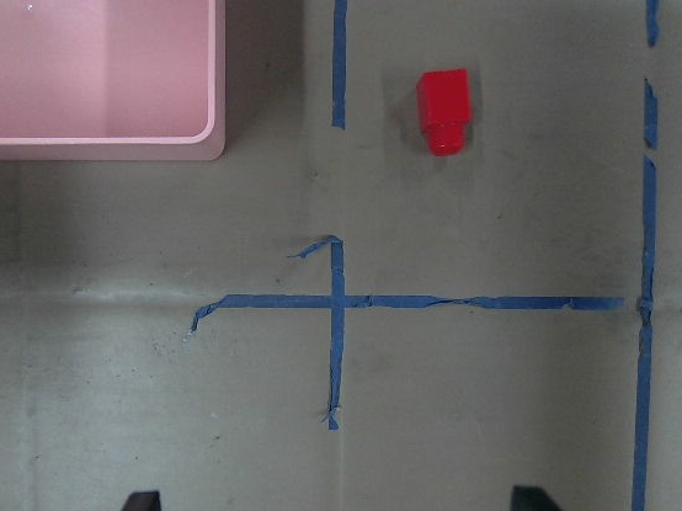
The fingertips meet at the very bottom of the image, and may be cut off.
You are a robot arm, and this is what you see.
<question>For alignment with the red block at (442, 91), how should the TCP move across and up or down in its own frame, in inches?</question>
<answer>3.8 right and 7.1 up</answer>
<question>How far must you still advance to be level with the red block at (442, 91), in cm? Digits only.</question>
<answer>26.5</answer>
